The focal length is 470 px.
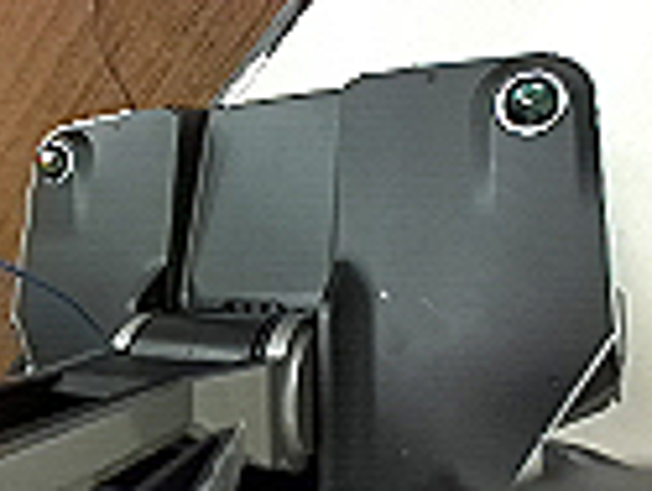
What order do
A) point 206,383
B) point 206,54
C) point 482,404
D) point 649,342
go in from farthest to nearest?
point 206,54
point 649,342
point 482,404
point 206,383

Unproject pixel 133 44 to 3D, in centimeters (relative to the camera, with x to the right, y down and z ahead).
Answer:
(-36.4, -38.0, 88.1)

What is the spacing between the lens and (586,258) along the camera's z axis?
37.3 cm

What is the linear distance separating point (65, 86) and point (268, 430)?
0.90m

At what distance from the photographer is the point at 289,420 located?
0.34 metres

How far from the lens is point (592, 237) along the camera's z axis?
37.4 cm

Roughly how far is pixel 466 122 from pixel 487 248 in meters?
0.11

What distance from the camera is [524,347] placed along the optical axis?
1.231 ft

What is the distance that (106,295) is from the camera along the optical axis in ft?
1.70

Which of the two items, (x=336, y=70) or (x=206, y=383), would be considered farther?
(x=336, y=70)

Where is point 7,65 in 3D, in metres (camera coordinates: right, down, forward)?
(-0.643, -0.365, 0.939)

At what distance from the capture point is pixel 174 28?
0.85 metres

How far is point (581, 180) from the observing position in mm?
382

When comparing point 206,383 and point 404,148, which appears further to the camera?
point 404,148

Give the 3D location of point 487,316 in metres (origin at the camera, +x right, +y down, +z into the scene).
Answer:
(0.132, 0.057, 0.387)

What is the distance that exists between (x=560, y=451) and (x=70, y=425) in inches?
7.66

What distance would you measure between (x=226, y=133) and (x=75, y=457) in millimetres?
420

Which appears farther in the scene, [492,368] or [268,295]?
[268,295]

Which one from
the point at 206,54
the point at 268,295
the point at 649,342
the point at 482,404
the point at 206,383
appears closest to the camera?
the point at 206,383

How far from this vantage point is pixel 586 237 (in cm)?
37.5

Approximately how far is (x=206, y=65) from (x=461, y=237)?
2.008 ft

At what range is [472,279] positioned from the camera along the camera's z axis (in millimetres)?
396

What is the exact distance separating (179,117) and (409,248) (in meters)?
0.31
